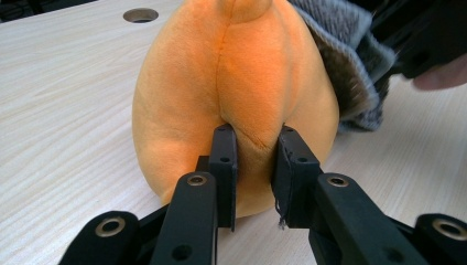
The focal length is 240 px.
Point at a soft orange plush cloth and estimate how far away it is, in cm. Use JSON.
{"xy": [234, 72], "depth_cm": 8.9}
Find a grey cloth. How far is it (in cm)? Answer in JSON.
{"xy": [359, 60], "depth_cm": 13.2}
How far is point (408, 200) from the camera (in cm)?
18.4
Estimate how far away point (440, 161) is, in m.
0.21
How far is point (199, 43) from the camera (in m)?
0.09
